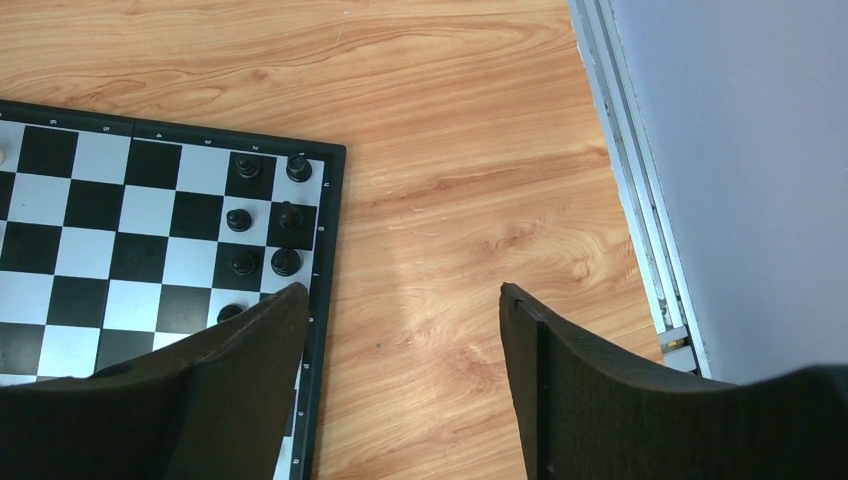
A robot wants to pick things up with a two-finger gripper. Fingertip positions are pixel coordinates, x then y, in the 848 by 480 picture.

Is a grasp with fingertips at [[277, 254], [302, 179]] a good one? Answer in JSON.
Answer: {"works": false, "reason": "blocked"}

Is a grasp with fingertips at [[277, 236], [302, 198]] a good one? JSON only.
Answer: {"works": true}

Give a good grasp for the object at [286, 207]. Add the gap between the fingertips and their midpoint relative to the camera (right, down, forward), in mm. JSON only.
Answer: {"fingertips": [[270, 237], [308, 198]], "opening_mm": 37, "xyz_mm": [-90, -14, 296]}

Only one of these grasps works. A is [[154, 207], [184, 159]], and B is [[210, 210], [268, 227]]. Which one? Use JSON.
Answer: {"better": "B", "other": "misses"}

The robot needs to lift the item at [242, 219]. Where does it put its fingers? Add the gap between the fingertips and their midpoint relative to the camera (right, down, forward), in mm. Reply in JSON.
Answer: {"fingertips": [[225, 245], [250, 195]], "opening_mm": 37, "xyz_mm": [-123, -12, 291]}

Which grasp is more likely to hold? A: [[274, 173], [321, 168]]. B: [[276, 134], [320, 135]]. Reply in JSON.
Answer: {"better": "A", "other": "misses"}

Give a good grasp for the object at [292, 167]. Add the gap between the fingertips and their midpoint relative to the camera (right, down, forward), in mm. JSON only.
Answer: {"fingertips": [[270, 167], [324, 166]], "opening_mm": 36, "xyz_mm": [-85, -49, 301]}

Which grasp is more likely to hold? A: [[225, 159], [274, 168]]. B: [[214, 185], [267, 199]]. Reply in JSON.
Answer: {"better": "A", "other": "misses"}

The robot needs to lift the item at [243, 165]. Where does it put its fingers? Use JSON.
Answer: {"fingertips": [[227, 160], [272, 172]]}

